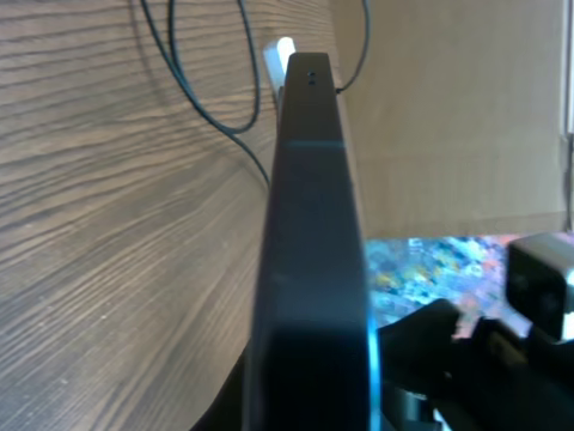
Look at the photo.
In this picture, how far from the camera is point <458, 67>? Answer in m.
0.788 m
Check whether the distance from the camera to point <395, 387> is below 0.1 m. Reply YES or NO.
NO
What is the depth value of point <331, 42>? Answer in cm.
81.4 cm
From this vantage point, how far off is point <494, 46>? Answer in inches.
29.7 in
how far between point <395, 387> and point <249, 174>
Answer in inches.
10.9 in
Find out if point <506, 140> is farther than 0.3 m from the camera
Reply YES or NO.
YES
